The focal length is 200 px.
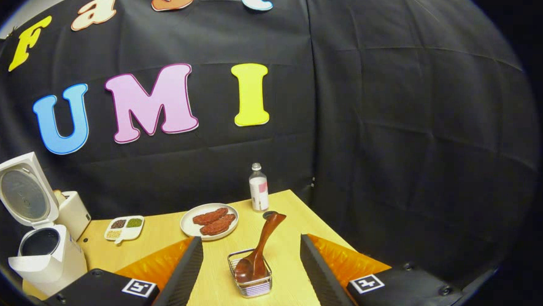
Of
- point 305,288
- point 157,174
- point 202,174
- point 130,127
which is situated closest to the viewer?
point 305,288

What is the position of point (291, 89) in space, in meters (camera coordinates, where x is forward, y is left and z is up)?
(0.898, -0.103, 0.343)

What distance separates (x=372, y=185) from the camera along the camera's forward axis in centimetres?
78.4

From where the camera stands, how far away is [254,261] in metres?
0.33

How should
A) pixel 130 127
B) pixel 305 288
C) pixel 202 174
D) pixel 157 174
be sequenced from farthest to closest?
pixel 202 174 > pixel 157 174 > pixel 130 127 > pixel 305 288

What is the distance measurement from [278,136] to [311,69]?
448 millimetres

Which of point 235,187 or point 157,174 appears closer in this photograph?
point 157,174

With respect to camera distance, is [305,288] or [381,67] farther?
[381,67]

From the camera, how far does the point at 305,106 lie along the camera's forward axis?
0.95 m

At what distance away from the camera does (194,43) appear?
644 millimetres

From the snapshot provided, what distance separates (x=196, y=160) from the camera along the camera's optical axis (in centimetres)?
75.7

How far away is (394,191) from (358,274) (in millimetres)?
787

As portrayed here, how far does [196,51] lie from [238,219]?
748 mm

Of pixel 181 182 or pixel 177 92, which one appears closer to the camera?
pixel 177 92

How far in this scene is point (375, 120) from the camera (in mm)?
747

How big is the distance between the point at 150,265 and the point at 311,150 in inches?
38.79

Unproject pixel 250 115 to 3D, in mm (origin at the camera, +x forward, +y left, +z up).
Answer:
(825, 90, 183)

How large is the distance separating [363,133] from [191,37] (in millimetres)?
869

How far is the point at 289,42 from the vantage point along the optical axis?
0.85 meters

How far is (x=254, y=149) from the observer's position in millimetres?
868

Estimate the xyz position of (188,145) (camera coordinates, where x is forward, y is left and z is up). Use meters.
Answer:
(0.731, 0.329, 0.032)

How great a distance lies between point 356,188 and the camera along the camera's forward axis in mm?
853

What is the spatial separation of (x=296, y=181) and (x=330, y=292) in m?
0.95
